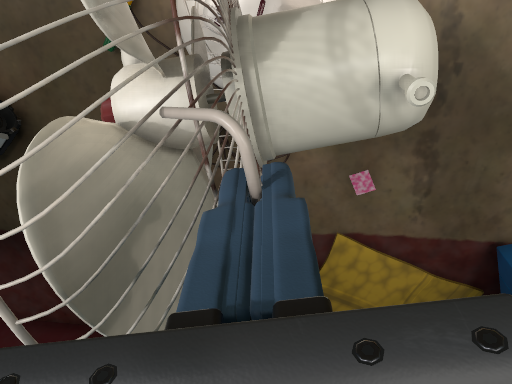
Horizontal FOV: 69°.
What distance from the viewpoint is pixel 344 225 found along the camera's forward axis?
81.2 cm

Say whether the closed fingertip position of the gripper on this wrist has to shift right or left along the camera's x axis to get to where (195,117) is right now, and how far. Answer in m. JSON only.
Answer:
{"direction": "left", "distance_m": 0.023}

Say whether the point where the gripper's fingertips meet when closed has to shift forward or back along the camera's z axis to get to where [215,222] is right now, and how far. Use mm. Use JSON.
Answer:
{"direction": "back", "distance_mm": 39}

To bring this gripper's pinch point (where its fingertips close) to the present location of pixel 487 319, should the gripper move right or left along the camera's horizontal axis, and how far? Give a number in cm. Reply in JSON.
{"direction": "right", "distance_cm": 3.4}

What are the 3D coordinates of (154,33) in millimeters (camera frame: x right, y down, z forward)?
(-181, -282, 666)

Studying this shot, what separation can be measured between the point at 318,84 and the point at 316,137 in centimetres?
4.1

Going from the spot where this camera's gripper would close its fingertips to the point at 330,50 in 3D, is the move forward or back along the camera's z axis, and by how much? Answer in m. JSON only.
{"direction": "forward", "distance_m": 0.088}

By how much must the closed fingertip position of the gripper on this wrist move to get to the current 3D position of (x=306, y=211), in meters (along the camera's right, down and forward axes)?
(0.013, 0.004, -0.042)

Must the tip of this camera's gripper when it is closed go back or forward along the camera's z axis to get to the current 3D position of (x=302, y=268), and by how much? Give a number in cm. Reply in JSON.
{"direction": "back", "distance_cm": 6.4}

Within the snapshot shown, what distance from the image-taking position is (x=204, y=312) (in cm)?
8.2

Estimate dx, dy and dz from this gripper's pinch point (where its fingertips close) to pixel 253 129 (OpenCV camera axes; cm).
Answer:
(-0.4, -4.4, 10.2)

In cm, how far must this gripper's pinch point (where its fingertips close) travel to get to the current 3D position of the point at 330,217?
67.4

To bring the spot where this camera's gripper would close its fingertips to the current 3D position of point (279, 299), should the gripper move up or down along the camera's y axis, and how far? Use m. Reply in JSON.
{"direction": "down", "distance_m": 0.022}

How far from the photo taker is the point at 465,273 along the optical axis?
83.6 cm

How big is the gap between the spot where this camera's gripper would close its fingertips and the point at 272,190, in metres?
0.028

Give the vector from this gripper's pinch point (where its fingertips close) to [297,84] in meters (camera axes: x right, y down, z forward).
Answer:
(0.025, -0.072, 0.094)

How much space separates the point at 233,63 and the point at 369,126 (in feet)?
0.350

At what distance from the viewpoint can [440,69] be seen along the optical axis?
642 mm

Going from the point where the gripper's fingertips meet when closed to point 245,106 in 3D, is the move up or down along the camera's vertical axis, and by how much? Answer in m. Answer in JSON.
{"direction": "up", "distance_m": 0.057}
